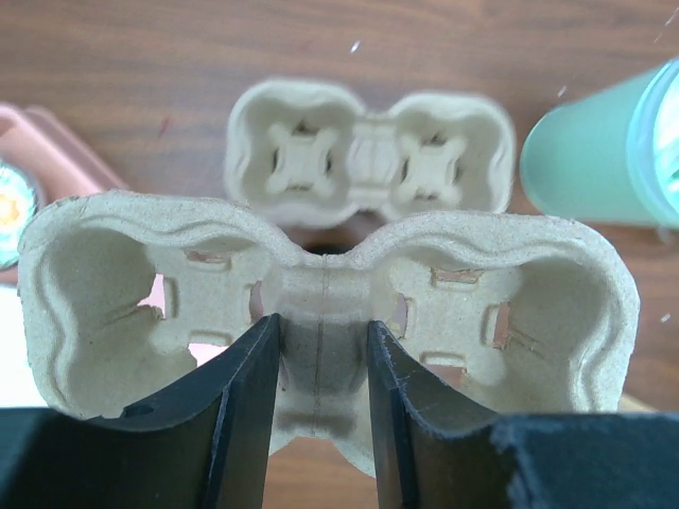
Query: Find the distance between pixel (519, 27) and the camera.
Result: About 36.3 cm.
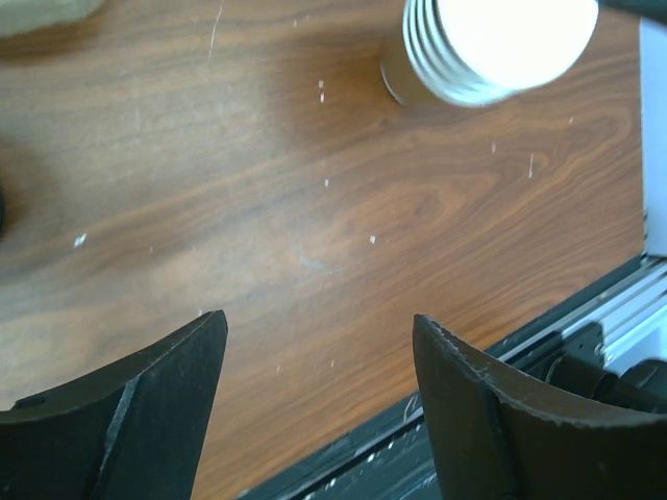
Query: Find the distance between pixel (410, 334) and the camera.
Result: About 38.5 cm.
